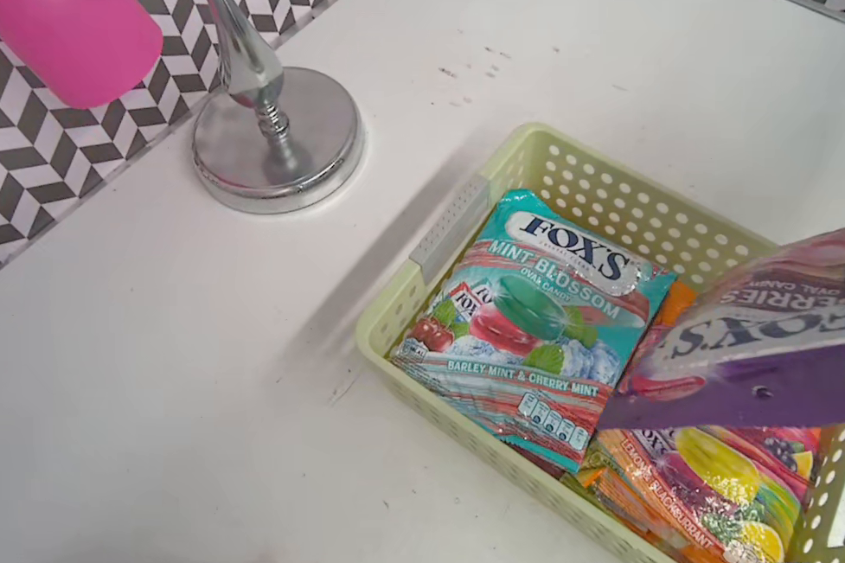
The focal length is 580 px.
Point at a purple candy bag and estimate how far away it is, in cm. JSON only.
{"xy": [796, 366], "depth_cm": 20.3}
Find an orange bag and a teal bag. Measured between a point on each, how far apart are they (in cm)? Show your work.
Orange bag: pixel (706, 492), depth ≈ 32.1 cm
Teal bag: pixel (527, 325), depth ≈ 37.6 cm
Difference across the image ≈ 12.0 cm
Depth difference = 37.6 - 32.1 = 5.5 cm
Distance = √(difference across the image² + depth difference²) = √(12.0² + 5.5²) = 13.2 cm
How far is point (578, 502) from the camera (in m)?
0.32
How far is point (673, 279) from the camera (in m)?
0.41
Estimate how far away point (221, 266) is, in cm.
46.5
